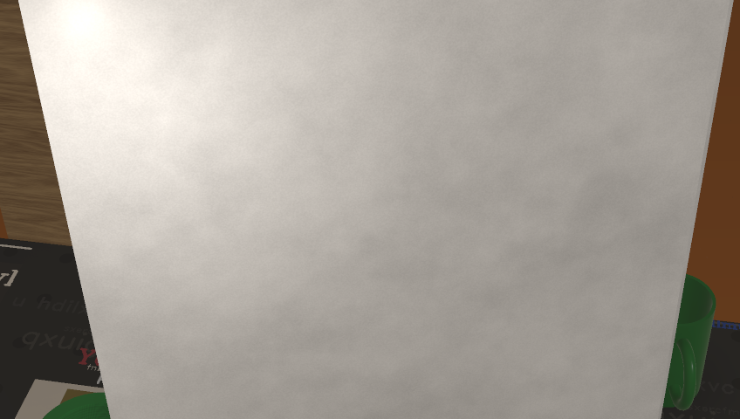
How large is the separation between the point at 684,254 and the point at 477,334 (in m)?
0.110

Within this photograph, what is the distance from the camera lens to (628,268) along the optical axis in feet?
2.168

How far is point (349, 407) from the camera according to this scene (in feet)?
2.220

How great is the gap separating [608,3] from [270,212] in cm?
17.0

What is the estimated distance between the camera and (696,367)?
3.682 feet

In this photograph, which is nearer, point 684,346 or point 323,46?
point 323,46

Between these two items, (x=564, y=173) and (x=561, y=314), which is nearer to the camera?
(x=564, y=173)

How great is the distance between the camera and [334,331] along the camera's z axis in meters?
0.640

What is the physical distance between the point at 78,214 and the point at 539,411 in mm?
284

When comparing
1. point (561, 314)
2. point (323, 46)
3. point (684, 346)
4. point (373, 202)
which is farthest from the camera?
point (684, 346)

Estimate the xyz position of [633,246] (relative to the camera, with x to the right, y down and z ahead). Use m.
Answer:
(0.129, 0.018, 0.652)

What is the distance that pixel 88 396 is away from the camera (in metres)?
1.104

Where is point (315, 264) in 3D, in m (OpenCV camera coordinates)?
(-0.025, 0.025, 0.610)

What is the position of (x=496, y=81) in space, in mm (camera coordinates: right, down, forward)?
(54, -55, 569)

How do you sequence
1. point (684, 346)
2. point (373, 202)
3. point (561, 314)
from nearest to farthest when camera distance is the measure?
point (373, 202)
point (561, 314)
point (684, 346)

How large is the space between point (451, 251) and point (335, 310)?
62 mm

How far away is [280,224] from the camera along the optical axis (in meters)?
0.591

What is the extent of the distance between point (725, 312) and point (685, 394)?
1.504 m

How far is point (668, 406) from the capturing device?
3.749 ft

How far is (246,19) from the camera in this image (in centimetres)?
52.1

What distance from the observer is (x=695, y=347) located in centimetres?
110.2

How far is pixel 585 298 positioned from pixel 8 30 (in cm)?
176.9

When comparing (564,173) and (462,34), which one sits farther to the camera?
(564,173)
